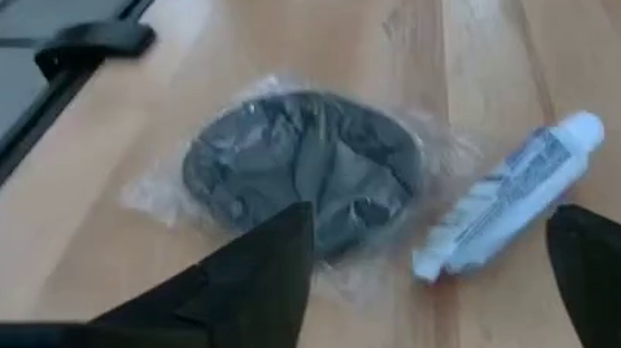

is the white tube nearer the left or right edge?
Right

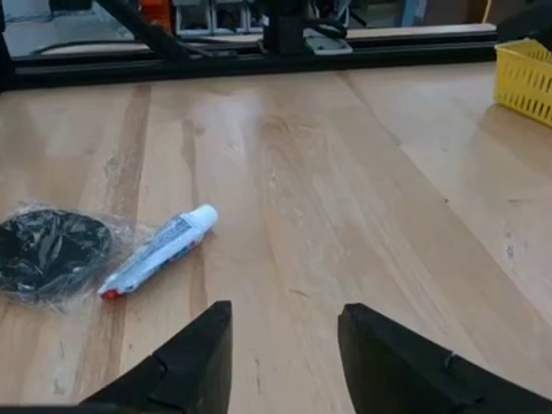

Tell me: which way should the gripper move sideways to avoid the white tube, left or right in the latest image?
Right

